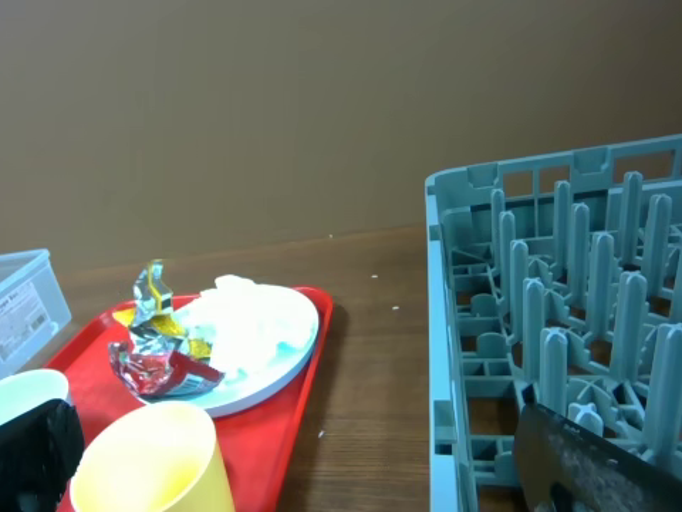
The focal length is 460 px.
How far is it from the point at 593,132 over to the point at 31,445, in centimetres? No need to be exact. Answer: ~61 cm
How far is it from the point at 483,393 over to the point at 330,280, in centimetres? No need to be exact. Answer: ~24 cm
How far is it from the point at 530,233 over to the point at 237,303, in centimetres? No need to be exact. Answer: ~31 cm
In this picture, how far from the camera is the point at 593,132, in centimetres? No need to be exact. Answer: ~55 cm
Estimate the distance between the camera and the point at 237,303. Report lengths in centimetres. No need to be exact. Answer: ~45 cm
